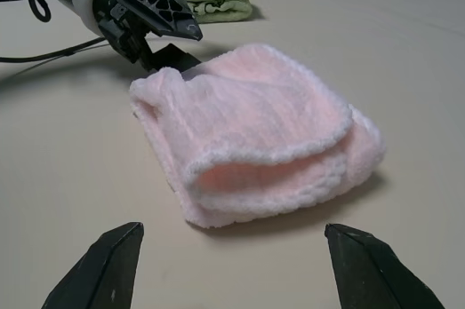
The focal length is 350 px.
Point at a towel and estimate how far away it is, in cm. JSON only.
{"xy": [259, 137], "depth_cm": 19.7}
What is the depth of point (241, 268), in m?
0.184
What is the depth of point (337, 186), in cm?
19.9
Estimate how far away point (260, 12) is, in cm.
50.8
